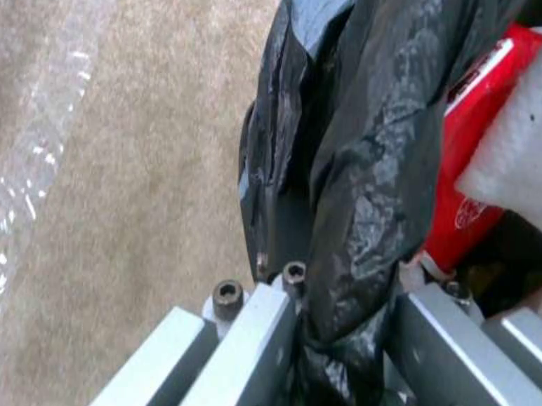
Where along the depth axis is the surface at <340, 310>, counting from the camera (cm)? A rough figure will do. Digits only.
8

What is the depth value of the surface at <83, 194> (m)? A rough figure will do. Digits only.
0.38

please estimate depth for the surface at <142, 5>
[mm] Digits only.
459

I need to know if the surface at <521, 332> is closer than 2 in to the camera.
No.

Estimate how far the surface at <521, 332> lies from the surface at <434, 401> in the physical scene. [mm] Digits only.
23

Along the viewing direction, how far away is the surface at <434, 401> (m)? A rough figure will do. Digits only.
0.08

